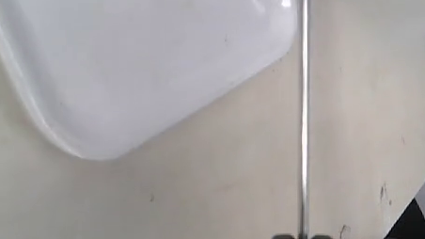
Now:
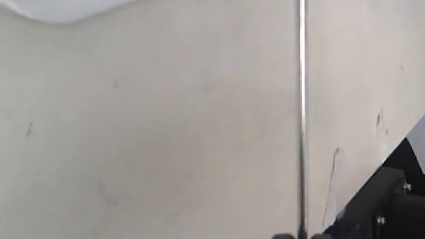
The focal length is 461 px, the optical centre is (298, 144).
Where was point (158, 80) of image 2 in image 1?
[185, 188]
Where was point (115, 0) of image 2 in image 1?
[153, 129]
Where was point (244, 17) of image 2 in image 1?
[259, 120]
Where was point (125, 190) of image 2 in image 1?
out of view
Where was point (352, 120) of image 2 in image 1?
[357, 196]
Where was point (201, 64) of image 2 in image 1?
[222, 167]
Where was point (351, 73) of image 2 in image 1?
[355, 153]
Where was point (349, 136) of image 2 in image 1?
[355, 211]
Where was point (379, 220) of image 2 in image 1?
out of view
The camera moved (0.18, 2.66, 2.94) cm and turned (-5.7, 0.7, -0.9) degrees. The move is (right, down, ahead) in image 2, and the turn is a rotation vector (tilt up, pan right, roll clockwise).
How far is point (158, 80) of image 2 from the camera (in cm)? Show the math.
Match in image 1: (185, 188)
Lens distortion: small
Without the rotation = (185, 188) rotated by (5.7, -0.7, 0.9) degrees = (179, 140)
Disparity in y = 140 − 80 = 60 px
Pixels from centre = 140 − 144 = -4 px
Depth = (focal length × move down − pixels from centre × move ahead) / disparity = (461 × 2.66 − (-4) × 2.94) / 60 = (1226.26 − (-11.76)) / 60 = 1238.02 / 60 = 20.6 cm
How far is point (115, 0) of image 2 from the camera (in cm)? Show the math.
Match in image 1: (153, 129)
Lens distortion: small
Without the rotation = (153, 129) rotated by (5.7, -0.7, 0.9) degrees = (146, 80)
Disparity in y = 80 − 0 = 80 px
Pixels from centre = 80 − 144 = -64 px
Depth = (focal length × move down − pixels from centre × move ahead) / disparity = (461 × 2.66 − (-64) × 2.94) / 80 = (1226.26 − (-188.16)) / 80 = 1414.42 / 80 = 17.7 cm
